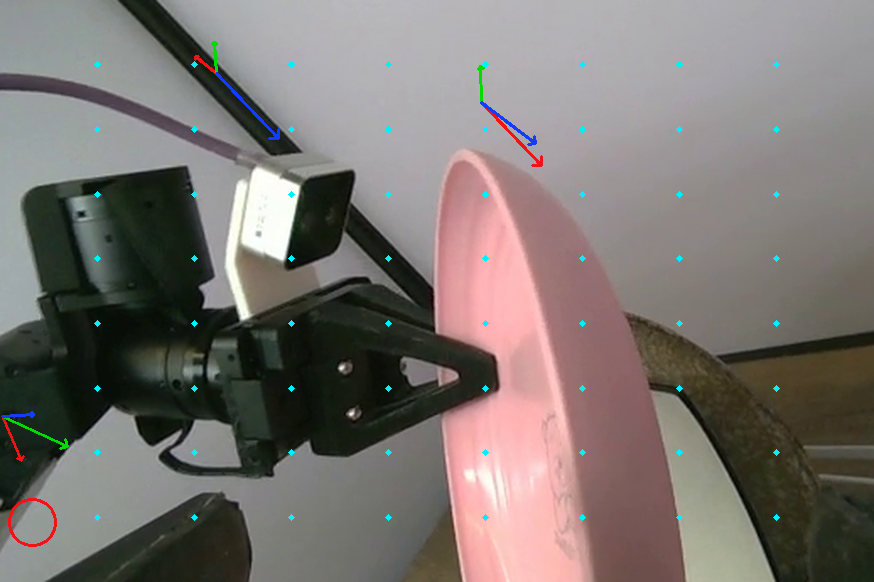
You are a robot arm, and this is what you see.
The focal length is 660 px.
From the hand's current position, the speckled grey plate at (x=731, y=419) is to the right.
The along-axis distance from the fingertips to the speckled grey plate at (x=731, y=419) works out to 25 cm.
